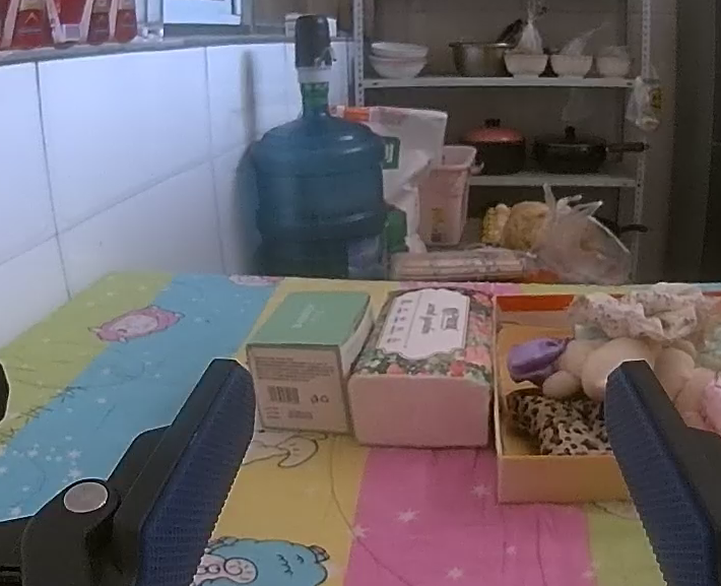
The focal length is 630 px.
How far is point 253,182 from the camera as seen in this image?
124.6cm

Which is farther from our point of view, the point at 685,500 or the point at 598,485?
the point at 598,485

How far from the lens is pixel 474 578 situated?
0.286m

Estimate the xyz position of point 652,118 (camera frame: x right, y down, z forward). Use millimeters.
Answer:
(950, -556, 1832)

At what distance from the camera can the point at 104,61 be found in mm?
697

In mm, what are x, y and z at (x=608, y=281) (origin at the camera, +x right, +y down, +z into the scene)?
(488, -14, 1173)

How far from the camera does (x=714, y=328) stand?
0.378m

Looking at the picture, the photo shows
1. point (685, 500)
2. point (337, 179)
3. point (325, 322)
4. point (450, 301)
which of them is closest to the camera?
point (685, 500)

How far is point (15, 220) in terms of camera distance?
0.569 m

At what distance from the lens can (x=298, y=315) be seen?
431 millimetres

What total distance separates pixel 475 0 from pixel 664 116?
33.30 inches

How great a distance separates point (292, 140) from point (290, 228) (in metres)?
0.165

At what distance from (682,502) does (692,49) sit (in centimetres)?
222.0

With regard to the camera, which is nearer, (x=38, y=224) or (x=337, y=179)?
(x=38, y=224)

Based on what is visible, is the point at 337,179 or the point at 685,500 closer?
the point at 685,500

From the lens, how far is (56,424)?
0.424m

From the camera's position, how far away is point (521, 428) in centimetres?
39.7

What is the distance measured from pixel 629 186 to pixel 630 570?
194.9 centimetres

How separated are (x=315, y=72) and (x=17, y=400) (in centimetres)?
86.3

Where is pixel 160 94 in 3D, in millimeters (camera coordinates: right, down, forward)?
(-296, -277, 849)

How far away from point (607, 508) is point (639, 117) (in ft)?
6.007

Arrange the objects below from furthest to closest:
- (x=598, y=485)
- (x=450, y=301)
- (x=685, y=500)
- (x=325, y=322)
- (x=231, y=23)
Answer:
1. (x=231, y=23)
2. (x=450, y=301)
3. (x=325, y=322)
4. (x=598, y=485)
5. (x=685, y=500)

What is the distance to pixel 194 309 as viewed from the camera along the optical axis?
613 mm
